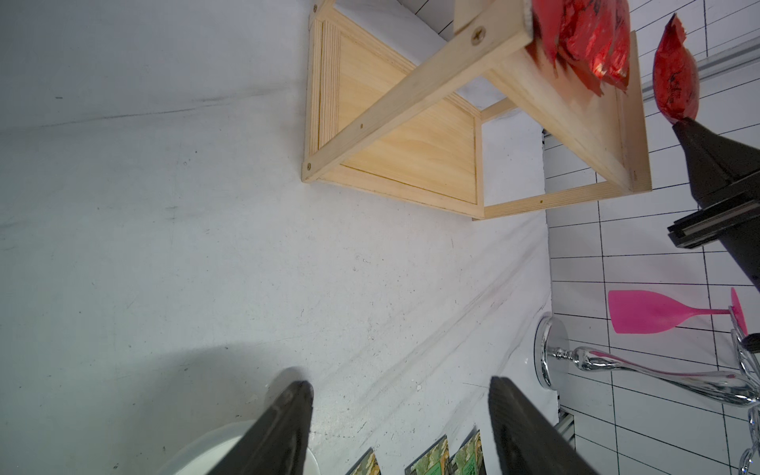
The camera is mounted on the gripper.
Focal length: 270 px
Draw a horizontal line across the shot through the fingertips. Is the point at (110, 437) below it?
Yes.
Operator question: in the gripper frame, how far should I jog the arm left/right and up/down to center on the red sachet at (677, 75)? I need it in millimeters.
It's 237 millimeters to the right and 103 millimeters up.
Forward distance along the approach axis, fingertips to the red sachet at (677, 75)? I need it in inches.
7.6 inches ahead.
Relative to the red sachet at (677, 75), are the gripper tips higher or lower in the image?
In the image, the gripper tips appear lower than the red sachet at (677, 75).
